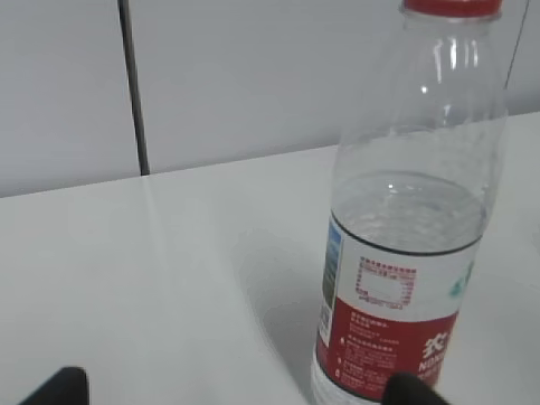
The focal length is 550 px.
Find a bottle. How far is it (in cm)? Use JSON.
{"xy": [419, 159], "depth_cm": 19.7}
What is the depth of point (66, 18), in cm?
41.7
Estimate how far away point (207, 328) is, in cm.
33.9
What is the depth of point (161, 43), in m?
0.447
